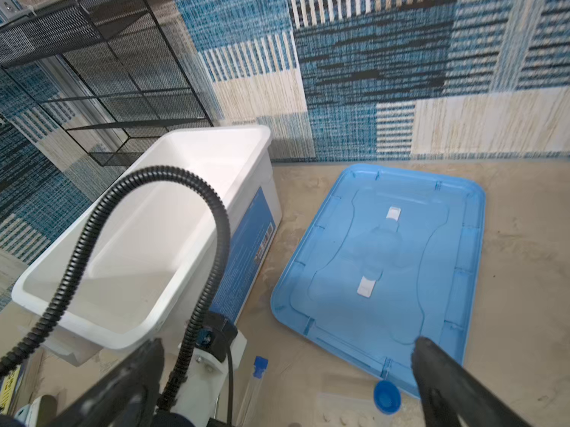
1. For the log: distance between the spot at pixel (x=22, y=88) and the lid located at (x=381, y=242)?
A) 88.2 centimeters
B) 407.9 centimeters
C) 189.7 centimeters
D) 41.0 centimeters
A)
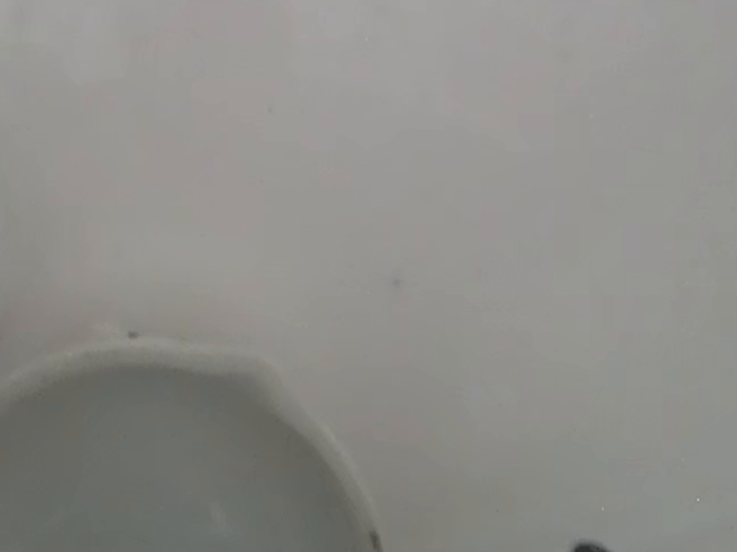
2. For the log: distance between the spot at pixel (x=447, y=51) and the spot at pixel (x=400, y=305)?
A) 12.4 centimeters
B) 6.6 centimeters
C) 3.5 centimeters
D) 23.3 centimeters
C)
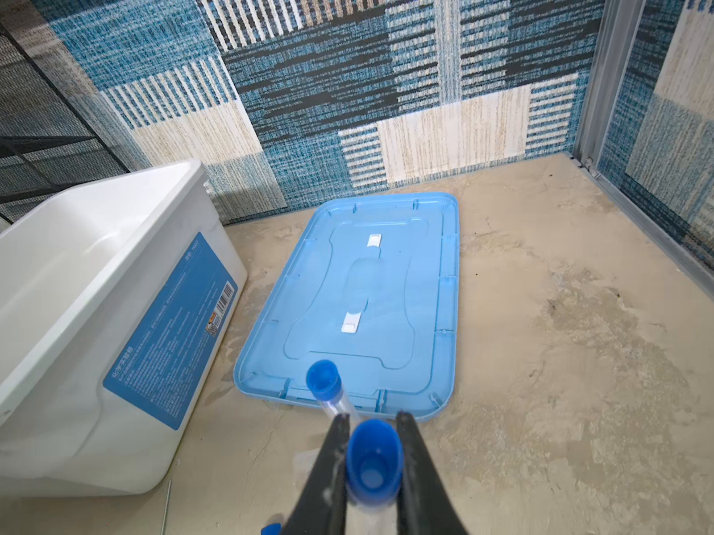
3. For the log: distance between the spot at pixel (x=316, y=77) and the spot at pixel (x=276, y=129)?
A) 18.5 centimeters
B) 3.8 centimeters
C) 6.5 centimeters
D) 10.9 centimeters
D)
